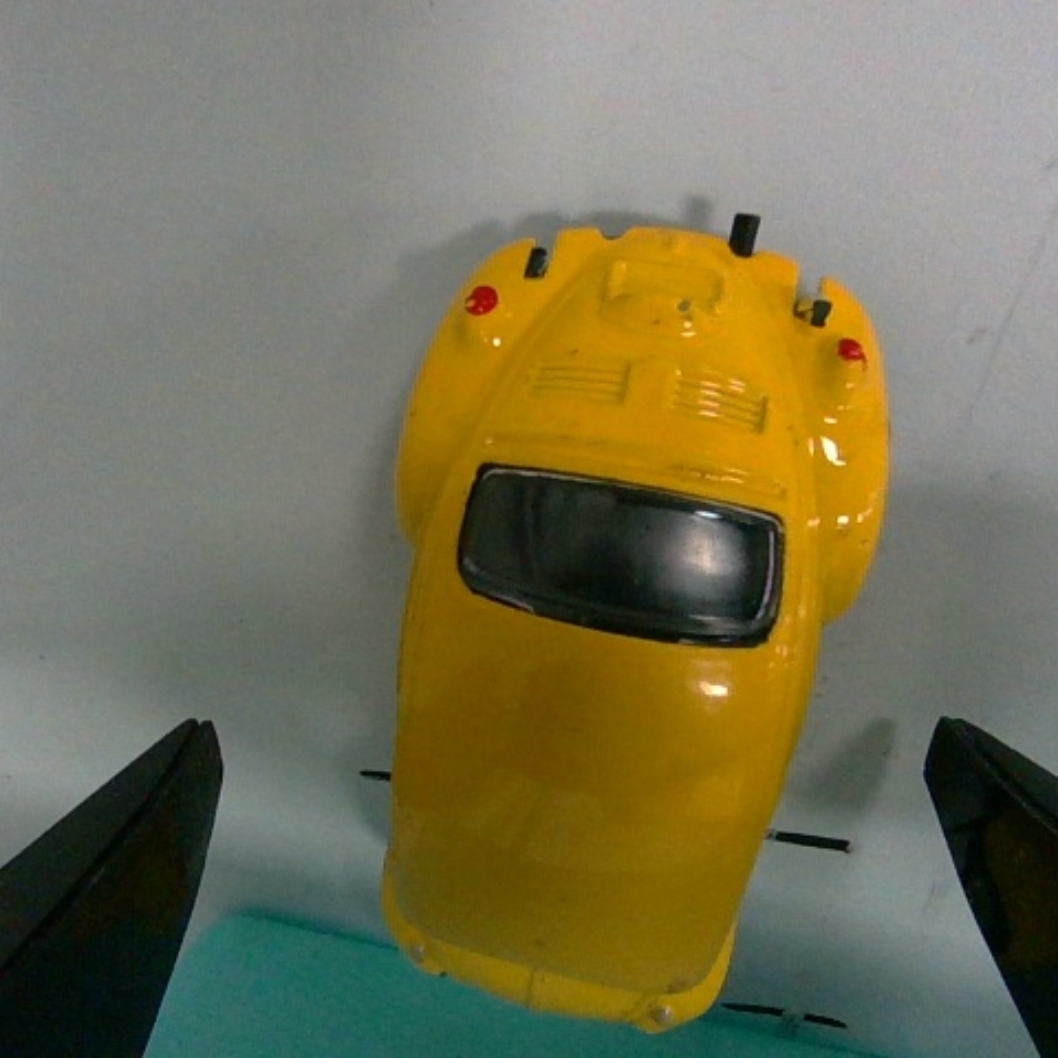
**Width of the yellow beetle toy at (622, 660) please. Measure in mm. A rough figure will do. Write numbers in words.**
Thirty-seven millimetres.

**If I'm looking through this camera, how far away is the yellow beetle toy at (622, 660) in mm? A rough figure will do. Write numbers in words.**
Seventy-five millimetres.

